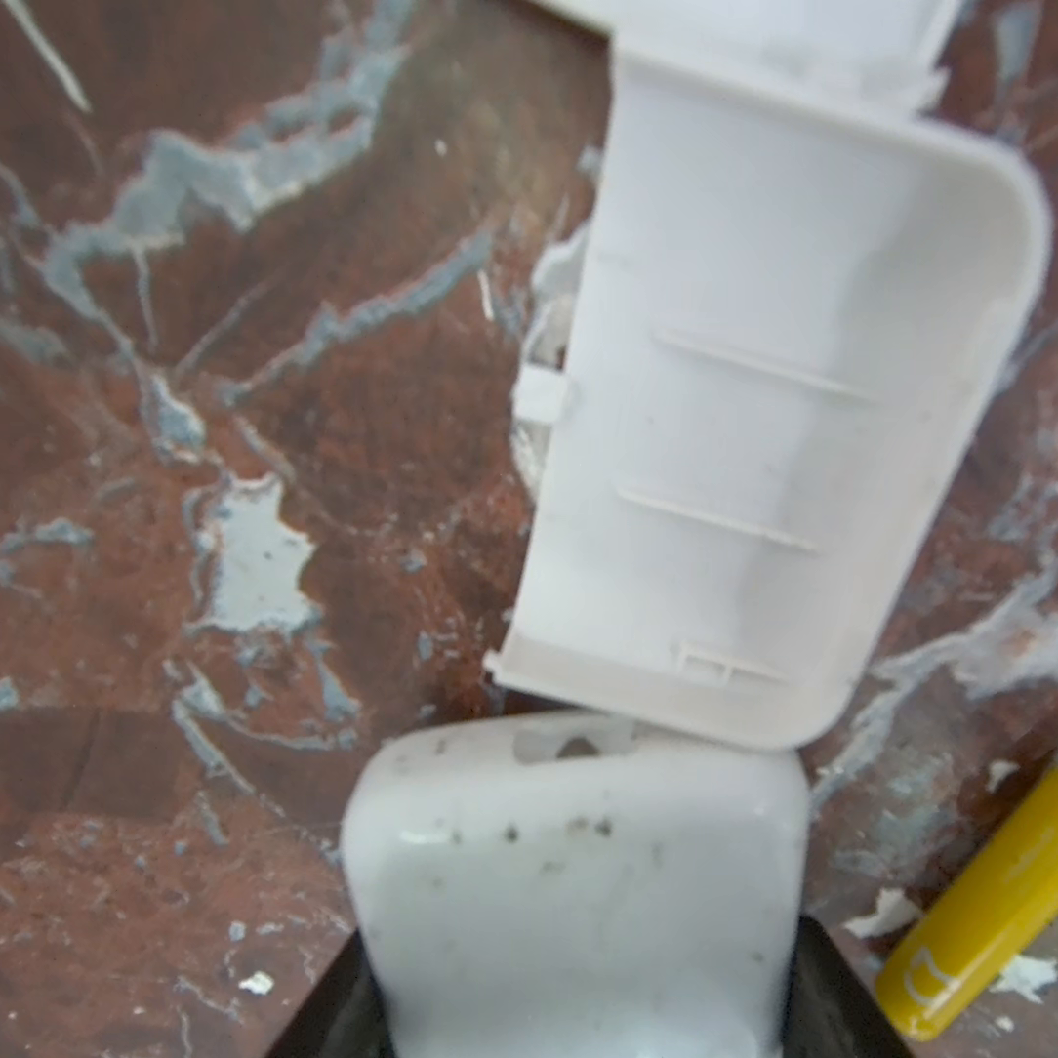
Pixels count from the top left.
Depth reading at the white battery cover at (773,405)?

6.7 centimeters

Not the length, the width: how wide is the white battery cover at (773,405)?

3.8 centimeters

